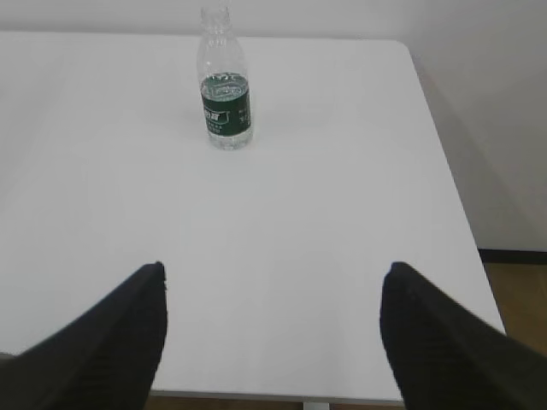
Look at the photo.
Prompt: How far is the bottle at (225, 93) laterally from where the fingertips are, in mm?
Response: 45 left

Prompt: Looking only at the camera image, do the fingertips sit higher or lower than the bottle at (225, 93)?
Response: lower

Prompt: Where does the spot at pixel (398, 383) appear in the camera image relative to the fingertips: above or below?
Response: below

